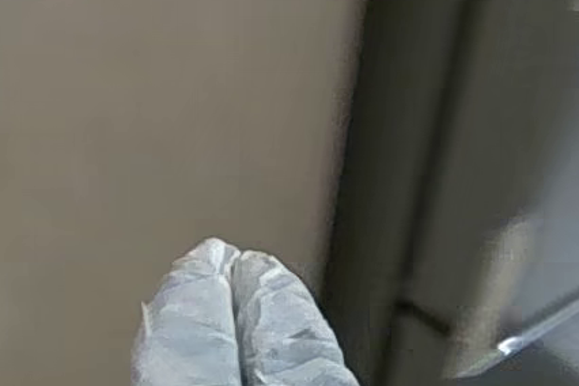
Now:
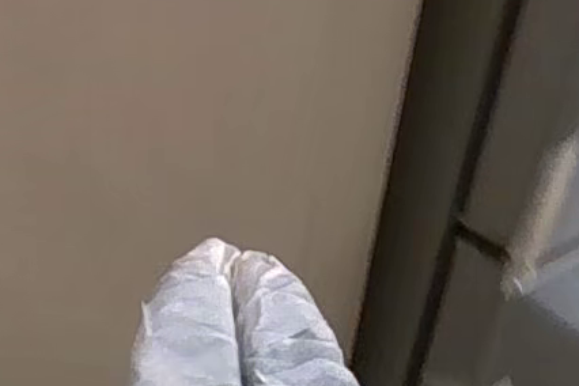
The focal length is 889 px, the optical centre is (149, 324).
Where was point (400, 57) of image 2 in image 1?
[327, 122]
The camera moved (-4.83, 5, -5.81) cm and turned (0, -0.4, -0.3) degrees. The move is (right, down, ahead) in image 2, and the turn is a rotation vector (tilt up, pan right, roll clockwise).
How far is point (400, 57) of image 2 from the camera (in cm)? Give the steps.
Same point in image 1: (327, 122)
Lens distortion: small
With the camera's turn undone = (327, 122) rotated by (0, 0.4, 0.3) degrees = (335, 123)
Shift in y = 123 − 57 = 66 px
Pixels from centre = 123 − 324 = -201 px
Depth = (focal length × move down − pixels from centre × move ahead) ÷ shift = (889 × 5 − (-201) × (-5.81)) ÷ 66 = (4445 − 1167.81) ÷ 66 = 3277.19 ÷ 66 = 49.7 cm
